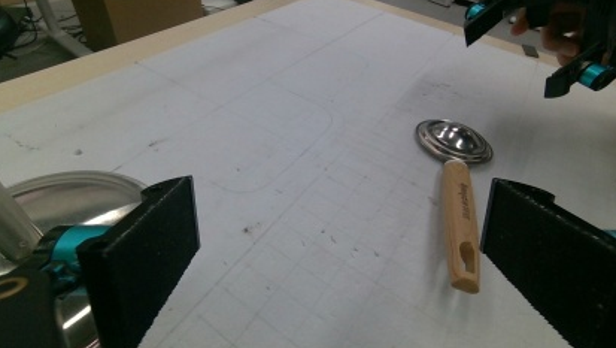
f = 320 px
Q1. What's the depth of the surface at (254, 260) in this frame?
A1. 207 millimetres

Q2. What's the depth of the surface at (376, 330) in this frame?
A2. 184 millimetres

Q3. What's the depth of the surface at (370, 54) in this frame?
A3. 436 millimetres

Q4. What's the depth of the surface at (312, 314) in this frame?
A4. 187 millimetres

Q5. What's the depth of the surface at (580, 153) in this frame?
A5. 329 millimetres

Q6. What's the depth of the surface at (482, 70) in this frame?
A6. 437 millimetres

